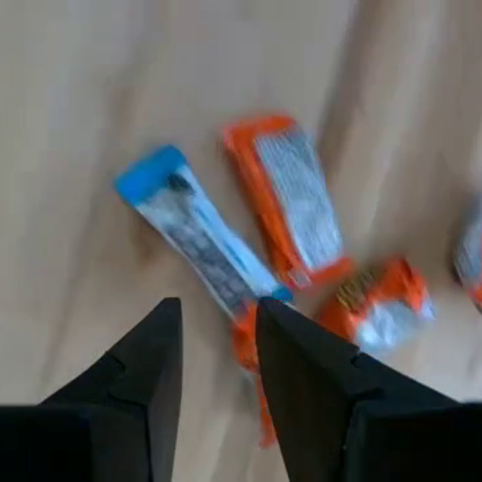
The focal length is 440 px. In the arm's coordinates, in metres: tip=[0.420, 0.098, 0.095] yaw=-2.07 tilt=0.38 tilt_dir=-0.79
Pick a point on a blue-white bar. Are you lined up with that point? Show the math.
Blue-white bar: at (197, 241)
Where the gripper would land: (182, 280)
Gap right in the image ≈ 0.006 m
Gap up in the image ≈ 0.019 m
Image right, in the arm's axes = (cos(yaw), sin(yaw)) = (cos(-2.07), sin(-2.07)) = (-0.479, -0.878)
Image up, in the arm's axes = (-sin(yaw), cos(yaw)) = (0.878, -0.479)
Move = gap right × image right + gap up × image up = 0.006 × (-0.479, -0.878) + 0.019 × (0.878, -0.479) = (0.014, -0.014) m
New position = tip + move = (0.420, 0.098) + (0.014, -0.014) = (0.434, 0.084) m
Distance to move = √(0.014² + (-0.014)²) = 0.01980 m
Lined up (within 0.02 m)? 0.01980 < 0.02, so yes
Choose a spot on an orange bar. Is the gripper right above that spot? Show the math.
Orange bar: at (289, 194)
Where the gripper would land: (182, 280)
Gap right in the image ≈ 0.050 m
Gap up in the image ≈ 0.041 m
Image right, in the arm's axes = (cos(yaw), sin(yaw)) = (cos(-2.07), sin(-2.07)) = (-0.479, -0.878)
Image up, in the arm's axes = (-sin(yaw), cos(yaw)) = (0.878, -0.479)
Move = gap right × image right + gap up × image up = 0.050 × (-0.479, -0.878) + 0.041 × (0.878, -0.479) = (0.012, -0.064) m
New position = tip + move = (0.420, 0.098) + (0.012, -0.064) = (0.432, 0.034) m
Distance to move = √(0.012² + (-0.064)²) = 0.065 m
Lined up (within 0.02 m)? 0.065 ≥ 0.02, so no
